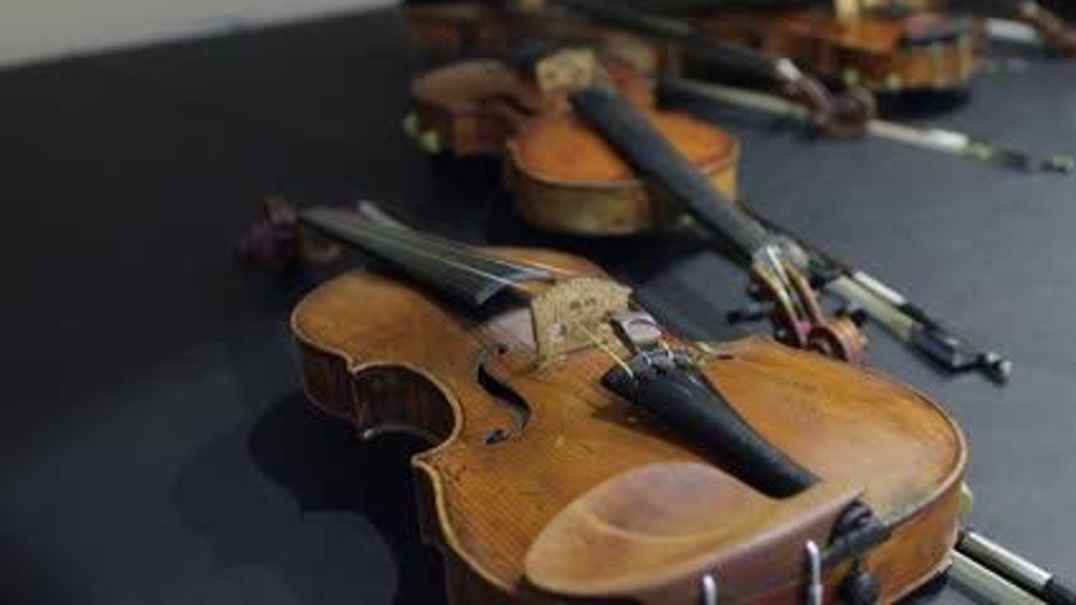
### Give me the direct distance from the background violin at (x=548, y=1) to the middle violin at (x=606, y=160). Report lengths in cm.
49.2

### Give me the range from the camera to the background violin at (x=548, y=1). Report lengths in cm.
148.9

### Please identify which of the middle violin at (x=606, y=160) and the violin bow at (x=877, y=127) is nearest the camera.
middle violin

